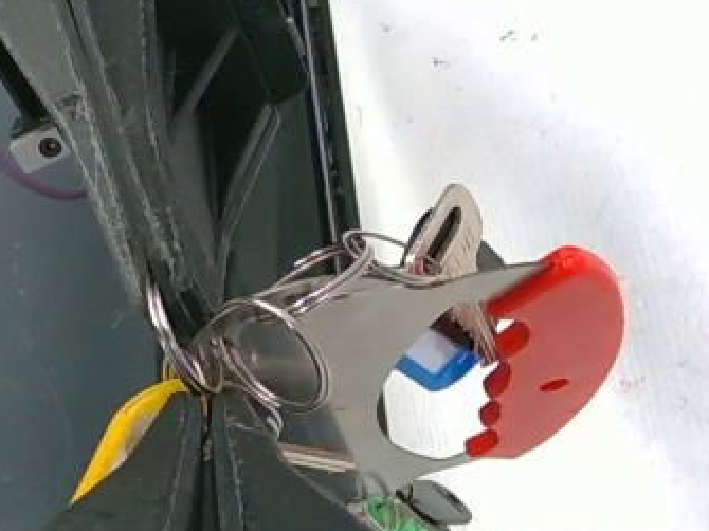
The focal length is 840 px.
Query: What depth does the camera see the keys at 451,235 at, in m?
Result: 0.16 metres
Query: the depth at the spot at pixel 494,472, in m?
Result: 0.43 metres
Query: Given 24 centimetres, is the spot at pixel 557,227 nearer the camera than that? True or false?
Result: false
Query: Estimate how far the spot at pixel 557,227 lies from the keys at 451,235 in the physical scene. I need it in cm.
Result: 32 centimetres
